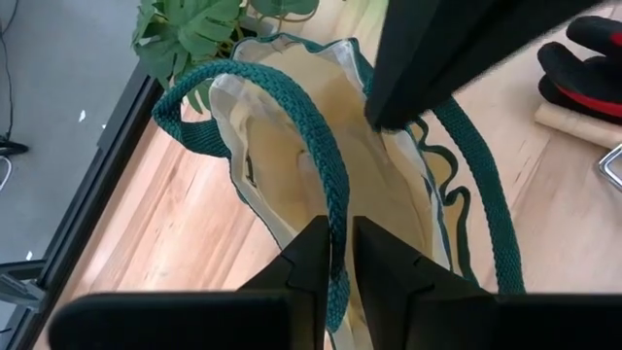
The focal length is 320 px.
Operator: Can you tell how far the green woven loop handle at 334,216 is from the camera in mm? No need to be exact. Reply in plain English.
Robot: The green woven loop handle at 334,216 has a depth from the camera of 99 mm.
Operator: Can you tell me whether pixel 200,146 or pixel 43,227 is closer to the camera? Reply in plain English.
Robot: Between pixel 200,146 and pixel 43,227, the one closer to the camera is pixel 200,146.
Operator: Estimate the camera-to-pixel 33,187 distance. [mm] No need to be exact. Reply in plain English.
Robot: The estimated depth of pixel 33,187 from the camera is 1573 mm.
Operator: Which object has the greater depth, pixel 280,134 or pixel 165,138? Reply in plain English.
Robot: For pixel 280,134 versus pixel 165,138, the deeper object is pixel 165,138.
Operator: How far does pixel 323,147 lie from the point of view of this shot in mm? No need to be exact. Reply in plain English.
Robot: Pixel 323,147 has a depth from the camera of 101 mm.
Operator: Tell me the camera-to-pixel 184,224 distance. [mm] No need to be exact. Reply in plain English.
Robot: Looking through the camera, pixel 184,224 is about 339 mm away.
